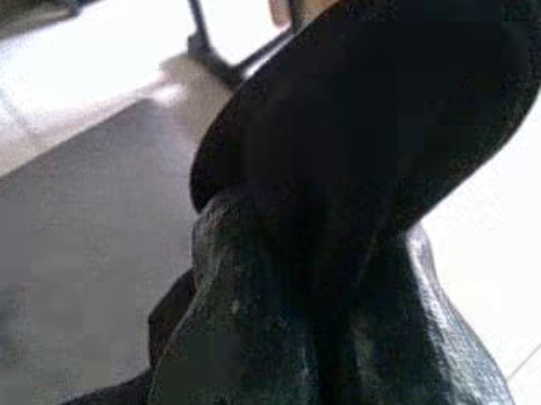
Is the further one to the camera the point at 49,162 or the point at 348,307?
the point at 49,162

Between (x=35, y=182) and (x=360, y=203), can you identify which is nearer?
(x=360, y=203)

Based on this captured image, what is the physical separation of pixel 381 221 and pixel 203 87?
1.021 meters

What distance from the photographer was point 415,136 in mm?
67

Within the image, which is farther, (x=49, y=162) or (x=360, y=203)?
(x=49, y=162)

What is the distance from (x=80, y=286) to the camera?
1.674 feet

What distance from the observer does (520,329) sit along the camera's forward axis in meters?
0.846

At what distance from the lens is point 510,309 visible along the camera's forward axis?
0.859 m

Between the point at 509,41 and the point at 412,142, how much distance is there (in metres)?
0.014

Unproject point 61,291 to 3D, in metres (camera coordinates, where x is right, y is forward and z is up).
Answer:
(-0.162, 0.510, -0.069)

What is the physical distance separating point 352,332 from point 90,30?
1.174 metres

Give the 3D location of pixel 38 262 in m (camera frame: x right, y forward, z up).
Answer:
(-0.186, 0.525, -0.048)

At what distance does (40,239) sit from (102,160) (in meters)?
0.090

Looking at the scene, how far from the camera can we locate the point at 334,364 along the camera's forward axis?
70 mm

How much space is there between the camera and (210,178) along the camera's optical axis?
100mm

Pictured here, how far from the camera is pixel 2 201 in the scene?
22.26 inches

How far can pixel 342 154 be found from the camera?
68 mm

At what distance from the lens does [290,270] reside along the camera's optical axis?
72 millimetres

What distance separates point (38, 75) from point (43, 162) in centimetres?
56.6

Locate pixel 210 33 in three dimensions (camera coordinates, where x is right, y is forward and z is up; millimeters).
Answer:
(-107, 1142, 298)

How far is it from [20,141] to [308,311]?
1.036 metres
